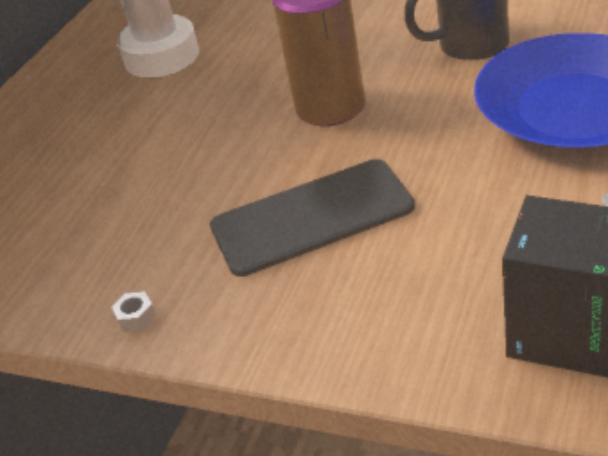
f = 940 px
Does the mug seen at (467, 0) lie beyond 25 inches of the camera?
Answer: yep
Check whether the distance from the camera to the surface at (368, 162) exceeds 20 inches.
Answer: yep
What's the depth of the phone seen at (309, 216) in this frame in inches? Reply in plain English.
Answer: Roughly 29.4 inches.
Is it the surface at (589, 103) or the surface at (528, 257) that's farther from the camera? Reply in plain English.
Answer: The more distant is the surface at (589, 103).
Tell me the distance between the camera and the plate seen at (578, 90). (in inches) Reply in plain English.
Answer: It's roughly 32.3 inches from the lens.
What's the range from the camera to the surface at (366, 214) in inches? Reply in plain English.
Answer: Around 29.0 inches.
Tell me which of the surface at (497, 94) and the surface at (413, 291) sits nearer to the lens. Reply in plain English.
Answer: The surface at (413, 291).
